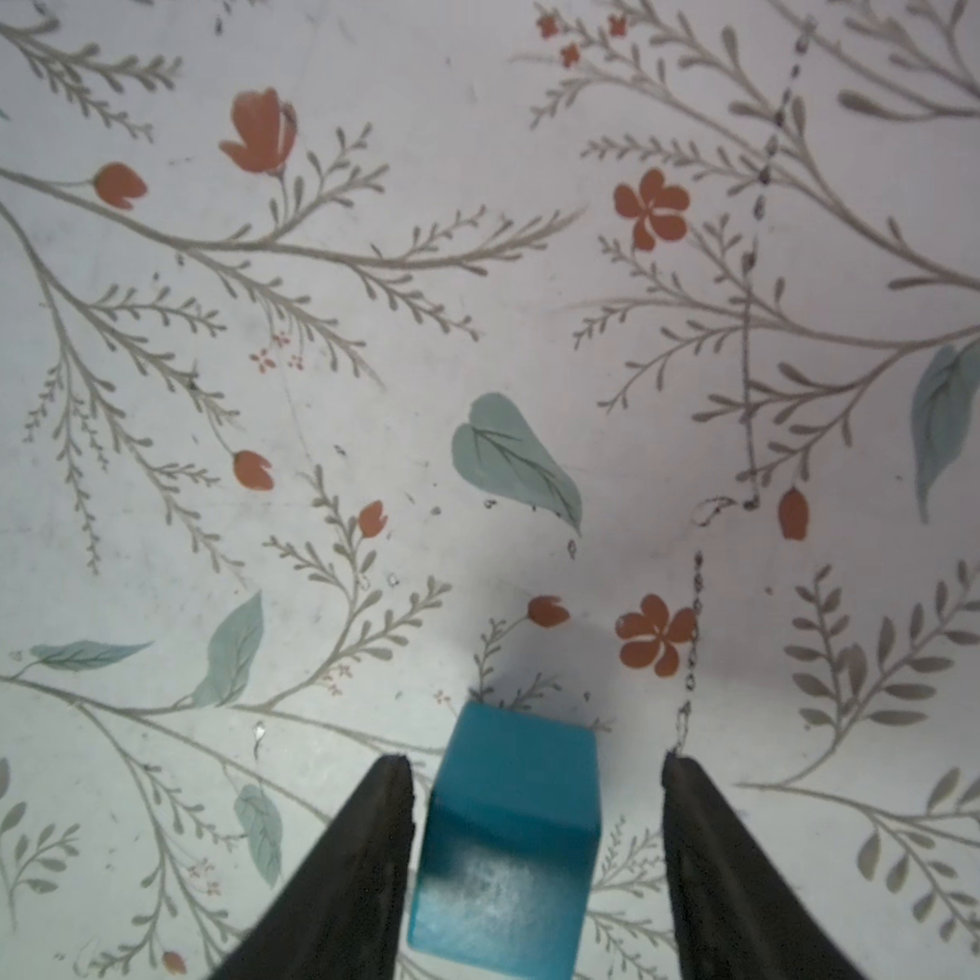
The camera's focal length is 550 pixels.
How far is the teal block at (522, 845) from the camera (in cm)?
9.2
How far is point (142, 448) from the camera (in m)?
0.12
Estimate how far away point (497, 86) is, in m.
0.11
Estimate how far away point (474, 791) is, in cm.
9.4
